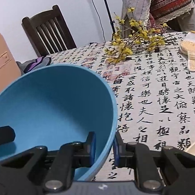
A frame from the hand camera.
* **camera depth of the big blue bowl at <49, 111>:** 204 mm
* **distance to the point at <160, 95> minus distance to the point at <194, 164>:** 269 mm
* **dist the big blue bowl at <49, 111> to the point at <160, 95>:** 234 mm
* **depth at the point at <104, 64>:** 535 mm
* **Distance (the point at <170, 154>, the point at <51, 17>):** 1223 mm
